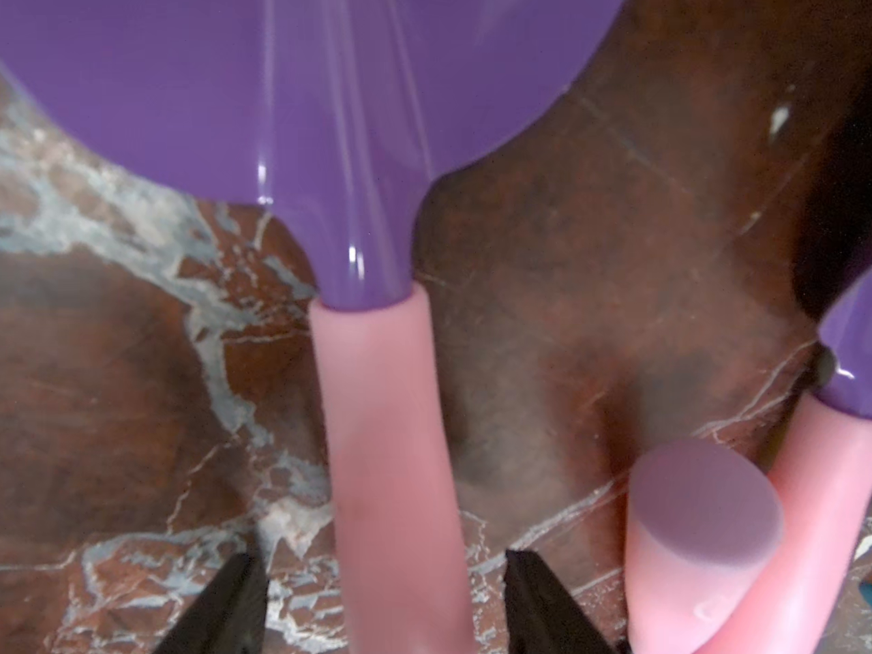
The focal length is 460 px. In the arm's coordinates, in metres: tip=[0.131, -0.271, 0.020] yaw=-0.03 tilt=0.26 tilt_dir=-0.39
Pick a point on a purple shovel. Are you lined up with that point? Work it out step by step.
Purple shovel: pixel (387, 18)
Spot straight below the gripper: (383, 576)
Error right in the picture: about 0.003 m
Error up in the picture: about 0.092 m
Picture right, in the arm's axes = (cos(yaw), sin(yaw)) = (cos(-0.03), sin(-0.03)) = (1.000, -0.030)
Picture up, in the arm's axes = (-sin(yaw), cos(yaw)) = (0.030, 1.000)
Move = error right * picture right + error up * picture up = 0.003 * (1.000, -0.030) + 0.092 * (0.030, 1.000) = (0.006, 0.092) m
Goal = tip + move = (0.131, -0.271) + (0.006, 0.092) = (0.137, -0.179) m
Distance to move = sqrt(0.006^2 + 0.092^2) = 0.092 m
Lined up (within 0.02 m)? 0.092 >= 0.02, so no
